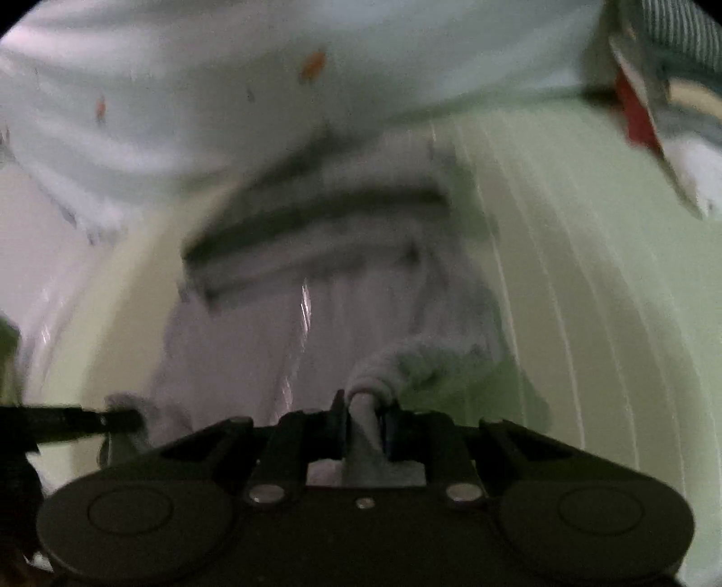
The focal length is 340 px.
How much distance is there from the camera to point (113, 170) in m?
0.54

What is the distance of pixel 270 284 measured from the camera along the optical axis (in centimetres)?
33.6

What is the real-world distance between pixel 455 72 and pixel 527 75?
0.12 metres

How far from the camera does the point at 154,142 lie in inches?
19.52

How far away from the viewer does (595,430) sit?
0.17 metres

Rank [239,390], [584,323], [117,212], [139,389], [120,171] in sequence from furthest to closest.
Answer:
[117,212]
[120,171]
[139,389]
[239,390]
[584,323]

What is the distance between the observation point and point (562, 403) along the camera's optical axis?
0.19m

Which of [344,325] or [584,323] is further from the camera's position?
[344,325]

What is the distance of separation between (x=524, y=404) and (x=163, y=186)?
0.77 metres

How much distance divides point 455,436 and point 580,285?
0.723 feet

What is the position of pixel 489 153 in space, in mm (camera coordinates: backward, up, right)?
(-372, 210, 157)

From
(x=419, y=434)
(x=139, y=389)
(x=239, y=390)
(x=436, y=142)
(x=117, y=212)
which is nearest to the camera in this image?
(x=419, y=434)

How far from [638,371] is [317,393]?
0.787ft

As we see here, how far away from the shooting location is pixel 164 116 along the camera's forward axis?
1.458 ft

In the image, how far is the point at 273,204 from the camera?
32.2 cm

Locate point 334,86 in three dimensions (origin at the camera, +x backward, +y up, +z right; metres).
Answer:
(-0.413, 0.347, -0.049)

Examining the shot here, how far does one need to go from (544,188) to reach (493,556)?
0.37 metres

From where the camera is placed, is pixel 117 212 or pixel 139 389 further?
pixel 117 212

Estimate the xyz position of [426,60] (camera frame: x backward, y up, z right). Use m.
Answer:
(-0.378, 0.376, 0.087)

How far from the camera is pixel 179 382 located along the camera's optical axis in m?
0.30

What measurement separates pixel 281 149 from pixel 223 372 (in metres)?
0.42

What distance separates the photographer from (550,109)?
1.341ft

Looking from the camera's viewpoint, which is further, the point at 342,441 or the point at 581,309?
the point at 581,309
